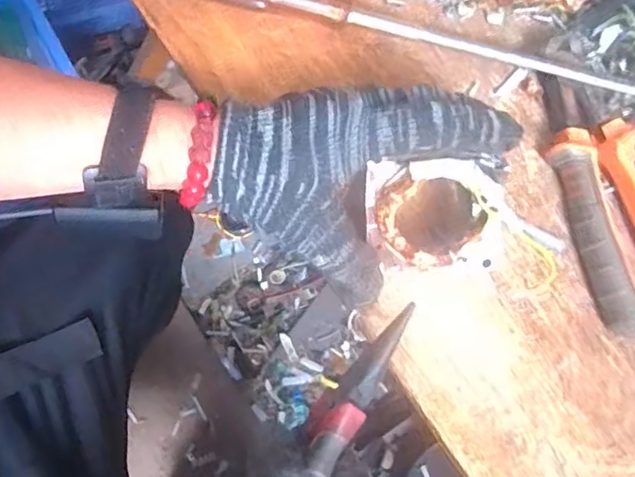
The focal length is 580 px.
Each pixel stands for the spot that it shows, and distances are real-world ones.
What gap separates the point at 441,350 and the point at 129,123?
8.86 inches

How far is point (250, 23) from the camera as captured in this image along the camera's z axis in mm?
417

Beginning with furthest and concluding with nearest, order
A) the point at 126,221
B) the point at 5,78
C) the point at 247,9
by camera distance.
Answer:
1. the point at 247,9
2. the point at 126,221
3. the point at 5,78

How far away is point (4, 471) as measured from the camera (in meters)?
0.367

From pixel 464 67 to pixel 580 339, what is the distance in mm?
196

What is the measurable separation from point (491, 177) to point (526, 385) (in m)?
0.127

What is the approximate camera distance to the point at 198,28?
1.316 ft

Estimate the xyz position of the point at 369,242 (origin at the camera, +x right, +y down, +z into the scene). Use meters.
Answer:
(0.026, 0.002, 0.343)

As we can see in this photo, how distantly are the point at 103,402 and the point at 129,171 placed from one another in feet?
0.774

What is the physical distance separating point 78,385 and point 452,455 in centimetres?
27.5

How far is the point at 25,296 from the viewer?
437 mm

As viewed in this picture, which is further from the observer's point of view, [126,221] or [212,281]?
[212,281]

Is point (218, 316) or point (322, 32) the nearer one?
point (322, 32)

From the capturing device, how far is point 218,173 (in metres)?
0.313

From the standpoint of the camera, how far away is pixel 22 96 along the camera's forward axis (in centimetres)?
27.6

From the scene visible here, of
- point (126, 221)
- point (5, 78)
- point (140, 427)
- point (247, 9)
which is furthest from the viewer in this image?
point (140, 427)

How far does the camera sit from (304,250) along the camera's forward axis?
0.327 meters

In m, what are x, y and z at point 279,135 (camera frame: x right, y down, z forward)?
(-0.022, -0.056, 0.316)

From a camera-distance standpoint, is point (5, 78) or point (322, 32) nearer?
point (5, 78)

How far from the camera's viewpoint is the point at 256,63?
15.66 inches

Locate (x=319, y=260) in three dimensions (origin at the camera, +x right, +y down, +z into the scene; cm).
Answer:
(-0.1, 1.2, 32.8)

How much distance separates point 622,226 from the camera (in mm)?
422

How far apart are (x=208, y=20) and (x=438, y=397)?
0.292 m
